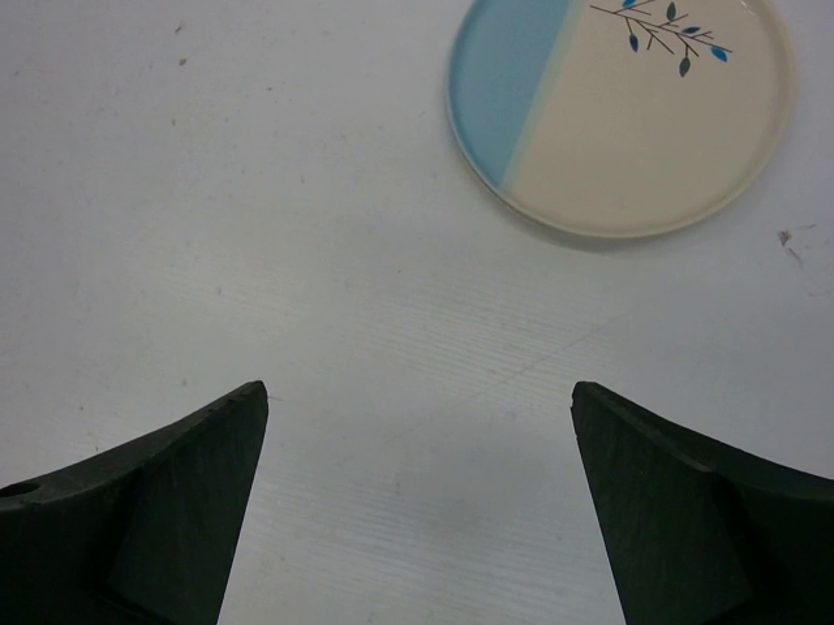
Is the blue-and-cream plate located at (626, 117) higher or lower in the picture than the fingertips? Higher.
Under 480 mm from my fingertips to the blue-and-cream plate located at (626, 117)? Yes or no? Yes.
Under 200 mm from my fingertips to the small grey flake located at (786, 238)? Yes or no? No.
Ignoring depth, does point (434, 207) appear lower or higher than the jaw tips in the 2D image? Higher.
